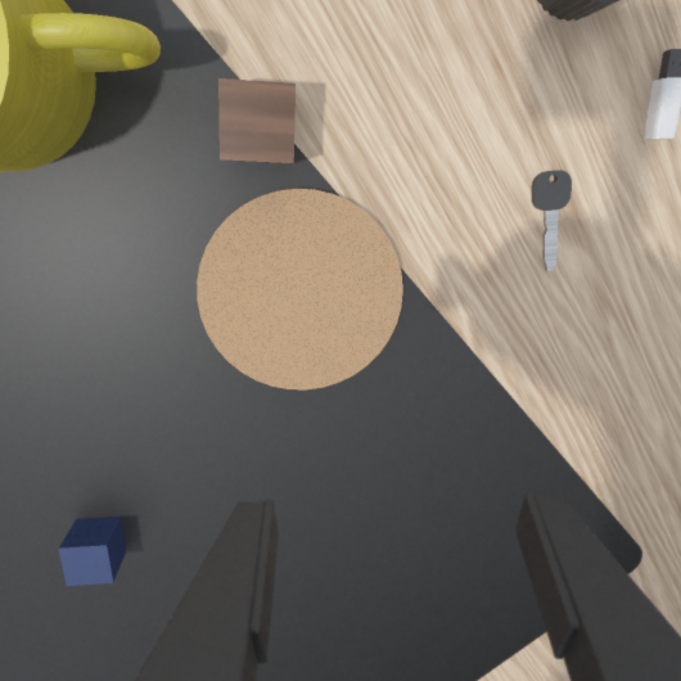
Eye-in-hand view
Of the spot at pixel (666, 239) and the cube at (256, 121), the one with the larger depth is the spot at pixel (666, 239).
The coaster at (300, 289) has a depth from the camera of 26.4 centimeters.
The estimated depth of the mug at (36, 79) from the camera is 17.9 centimeters.
